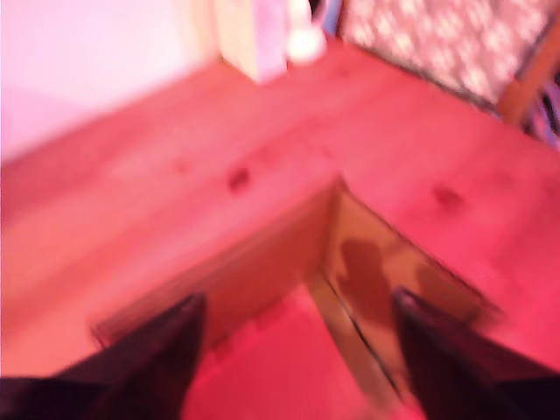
am i right that point (535, 164) is further from camera than the red ramp at (280, 367)
(Y/N)
Y

Compare the depth of point (234, 39) and point (186, 389); which is closer to the camera?
point (186, 389)

How far back from the lens is point (451, 135)? (in centimetres) Leave out the unit.
49.3

How far are point (451, 135) and the red ramp at (280, 367) from each other? (in centimetres) Leave out the unit.
35.2

does the camera sit more than 30 centimetres from point (276, 19)
(Y/N)
Y

How far is it from point (535, 164) over to point (234, 39)? (in centimetres) Leave out the unit.
41.5

Please estimate how far point (96, 44) lies from point (276, 19). (in centimetres) Leave out the unit.
23.0

